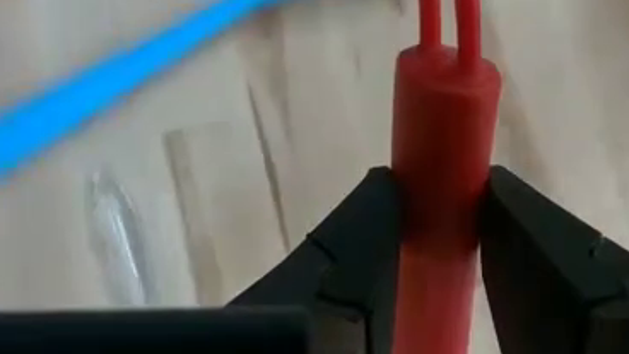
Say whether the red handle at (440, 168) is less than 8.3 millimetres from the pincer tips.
No

